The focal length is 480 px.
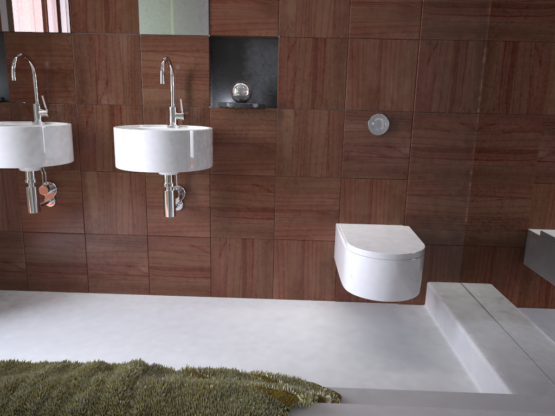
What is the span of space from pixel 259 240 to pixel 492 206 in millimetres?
1070

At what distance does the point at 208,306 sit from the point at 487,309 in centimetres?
127

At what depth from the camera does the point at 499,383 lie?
61.2 inches

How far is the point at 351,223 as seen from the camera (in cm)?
235

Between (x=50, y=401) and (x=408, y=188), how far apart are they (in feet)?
6.11

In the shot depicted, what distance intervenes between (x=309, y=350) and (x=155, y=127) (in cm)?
122

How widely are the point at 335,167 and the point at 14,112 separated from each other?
1551mm

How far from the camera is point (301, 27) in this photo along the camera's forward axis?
2162 millimetres

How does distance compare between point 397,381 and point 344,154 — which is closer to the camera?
point 397,381

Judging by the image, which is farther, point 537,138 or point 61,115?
point 61,115

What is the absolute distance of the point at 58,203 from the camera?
237 centimetres

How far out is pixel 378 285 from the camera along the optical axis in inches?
72.9

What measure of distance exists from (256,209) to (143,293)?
2.40ft

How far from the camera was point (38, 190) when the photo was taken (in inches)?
87.0

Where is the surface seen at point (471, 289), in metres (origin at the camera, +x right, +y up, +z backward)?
(0.90, -0.38, -2.24)

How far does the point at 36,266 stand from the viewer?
2.45 m

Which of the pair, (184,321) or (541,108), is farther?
(184,321)

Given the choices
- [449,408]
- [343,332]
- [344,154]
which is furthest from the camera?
[344,154]

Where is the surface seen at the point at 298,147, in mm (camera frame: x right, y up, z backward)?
(102, 287, -2281)

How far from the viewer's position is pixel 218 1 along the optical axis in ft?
7.06

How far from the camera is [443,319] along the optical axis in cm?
213

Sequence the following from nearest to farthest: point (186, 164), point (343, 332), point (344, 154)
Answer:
point (186, 164) → point (343, 332) → point (344, 154)

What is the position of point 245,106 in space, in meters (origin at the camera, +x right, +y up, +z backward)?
(-0.14, 0.45, -2.14)
